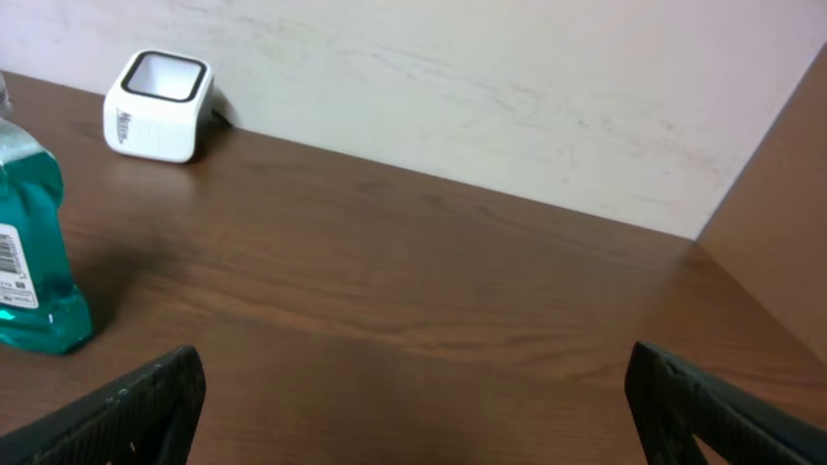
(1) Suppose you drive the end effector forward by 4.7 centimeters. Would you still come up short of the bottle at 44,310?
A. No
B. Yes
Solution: B
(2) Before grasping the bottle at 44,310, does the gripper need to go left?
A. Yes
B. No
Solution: A
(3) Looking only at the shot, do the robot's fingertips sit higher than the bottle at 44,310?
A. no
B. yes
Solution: A
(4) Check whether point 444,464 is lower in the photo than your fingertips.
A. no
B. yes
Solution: B
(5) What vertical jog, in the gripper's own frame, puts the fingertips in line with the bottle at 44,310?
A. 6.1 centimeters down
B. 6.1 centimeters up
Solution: A
